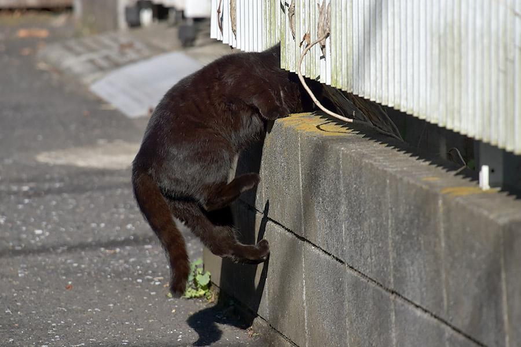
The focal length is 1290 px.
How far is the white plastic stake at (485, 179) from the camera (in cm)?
417.6
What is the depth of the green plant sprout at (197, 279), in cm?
859.4
